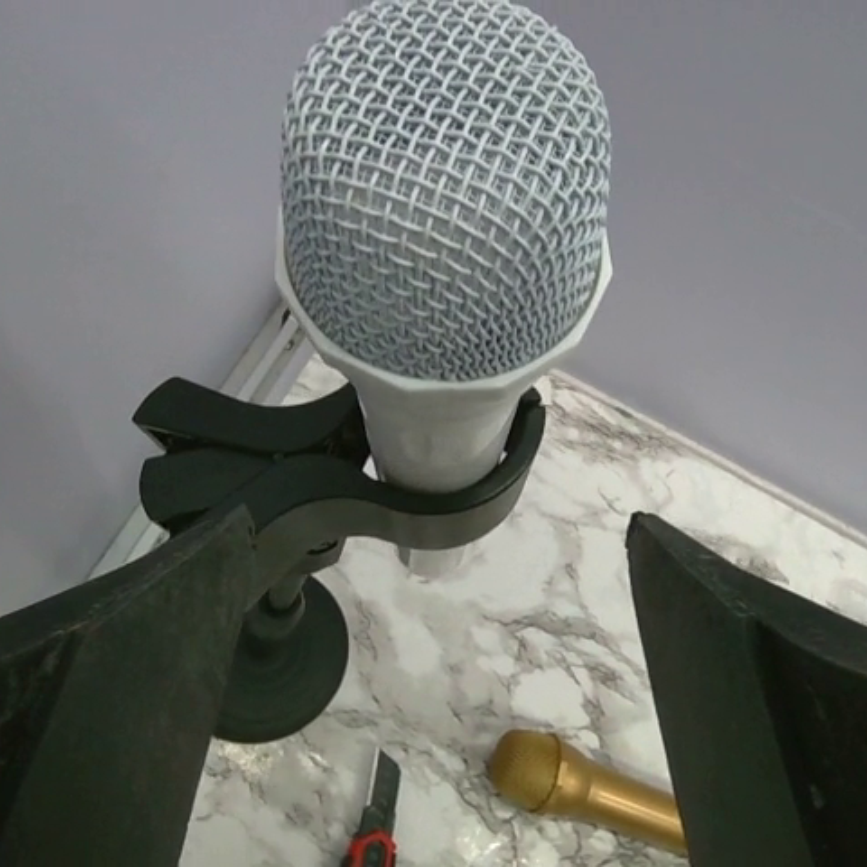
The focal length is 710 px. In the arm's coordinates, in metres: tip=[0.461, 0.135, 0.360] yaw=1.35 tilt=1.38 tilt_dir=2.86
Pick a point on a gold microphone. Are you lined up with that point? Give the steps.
Gold microphone: pixel (539, 772)
Where the gripper would land, going straight down: (285, 719)
Error right in the picture ≈ 0.149 m
Error up in the picture ≈ -0.027 m
Picture right, in the arm's axes = (cos(yaw), sin(yaw)) = (cos(1.35), sin(1.35)) = (0.219, 0.976)
Picture up, in the arm's axes = (-sin(yaw), cos(yaw)) = (-0.976, 0.219)
Move = error right * picture right + error up * picture up = 0.149 * (0.219, 0.976) + (-0.027) * (-0.976, 0.219) = (0.059, 0.140) m
Target = tip + move = (0.461, 0.135) + (0.059, 0.140) = (0.520, 0.275) m
Distance to move = sqrt(0.059^2 + 0.140^2) = 0.152 m
Lined up (within 0.02 m)? 0.152 >= 0.02, so no
